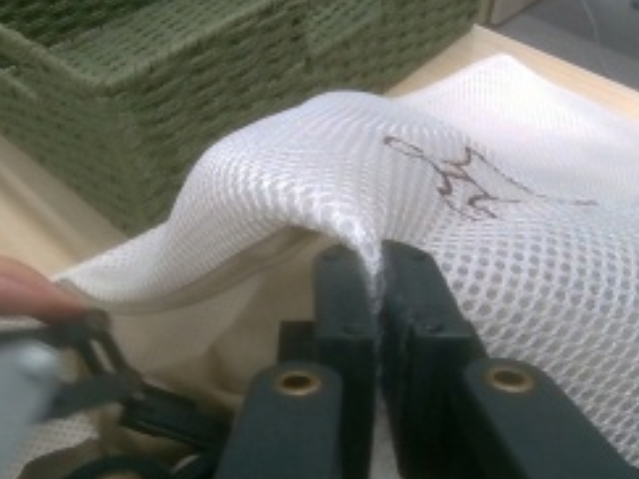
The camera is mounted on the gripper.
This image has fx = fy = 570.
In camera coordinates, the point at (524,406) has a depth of 0.06 metres.
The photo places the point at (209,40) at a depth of 0.29 metres.
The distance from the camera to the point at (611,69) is 1.81 metres.
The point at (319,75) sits 0.38 metres from the camera.
